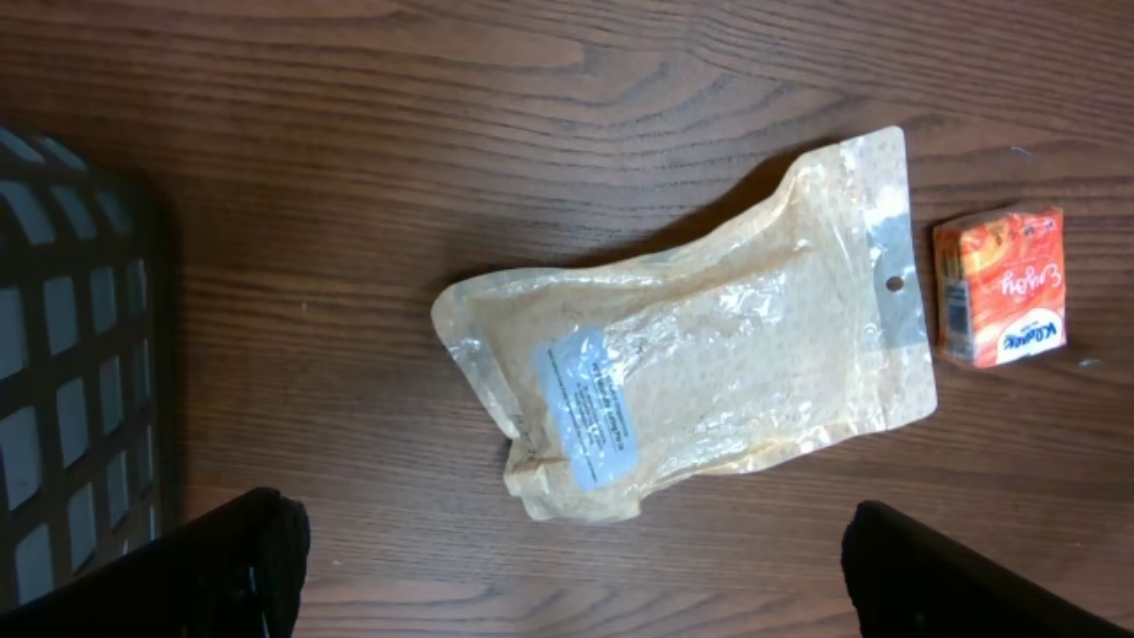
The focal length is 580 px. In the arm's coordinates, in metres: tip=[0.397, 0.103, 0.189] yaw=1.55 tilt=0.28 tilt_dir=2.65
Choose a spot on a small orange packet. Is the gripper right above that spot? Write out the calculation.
Small orange packet: at (998, 247)
Spot straight below the gripper: (519, 319)
Gap right in the image ≈ 0.234 m
Gap up in the image ≈ 0.031 m
Image right, in the arm's axes = (cos(yaw), sin(yaw)) = (cos(1.55), sin(1.55)) = (0.021, 1.000)
Image up, in the arm's axes = (-sin(yaw), cos(yaw)) = (-1.000, 0.021)
Move = gap right × image right + gap up × image up = 0.234 × (0.021, 1.000) + 0.031 × (-1.000, 0.021) = (-0.026, 0.235) m
New position = tip + move = (0.397, 0.103) + (-0.026, 0.235) = (0.371, 0.338) m
Length of the move = √((-0.026)² + 0.235²) = 0.236 m
Lined up (within 0.02 m)? 0.236 ≥ 0.02, so no
